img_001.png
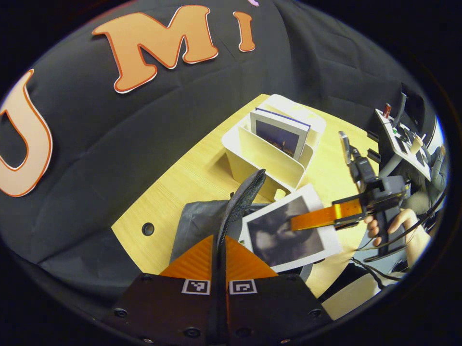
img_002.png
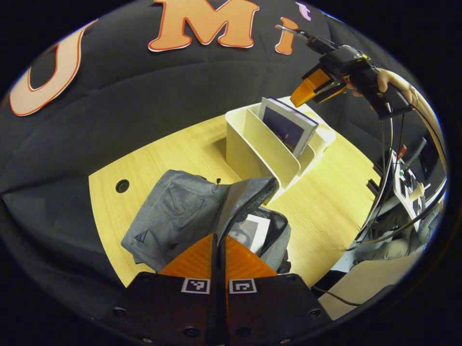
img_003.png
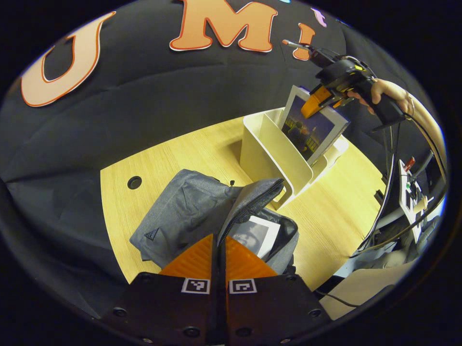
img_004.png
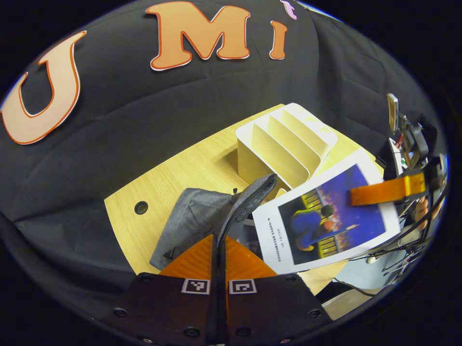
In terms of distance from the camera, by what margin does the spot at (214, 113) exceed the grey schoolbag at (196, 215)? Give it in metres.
0.151 metres
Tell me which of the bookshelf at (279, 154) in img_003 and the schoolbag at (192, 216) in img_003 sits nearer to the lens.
The schoolbag
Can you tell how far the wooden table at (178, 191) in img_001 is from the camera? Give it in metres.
0.532 metres
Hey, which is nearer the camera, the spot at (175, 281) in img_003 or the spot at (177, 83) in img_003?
The spot at (175, 281) in img_003
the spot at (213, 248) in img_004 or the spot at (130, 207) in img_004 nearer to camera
The spot at (213, 248) in img_004
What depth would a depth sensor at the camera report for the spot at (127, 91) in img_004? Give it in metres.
0.260 metres
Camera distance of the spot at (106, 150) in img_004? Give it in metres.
0.333 metres
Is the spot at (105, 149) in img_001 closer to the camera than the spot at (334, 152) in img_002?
Yes
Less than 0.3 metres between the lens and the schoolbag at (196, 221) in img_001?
No
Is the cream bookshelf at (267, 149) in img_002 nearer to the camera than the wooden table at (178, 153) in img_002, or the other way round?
The cream bookshelf
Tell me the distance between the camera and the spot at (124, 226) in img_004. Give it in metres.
0.404 metres
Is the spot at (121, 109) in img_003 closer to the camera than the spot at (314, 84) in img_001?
Yes
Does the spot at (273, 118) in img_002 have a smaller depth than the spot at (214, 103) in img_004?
Yes
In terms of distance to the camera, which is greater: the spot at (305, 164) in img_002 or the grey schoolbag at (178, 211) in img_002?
The spot at (305, 164) in img_002
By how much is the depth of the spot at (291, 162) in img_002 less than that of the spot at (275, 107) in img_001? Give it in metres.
0.106 metres
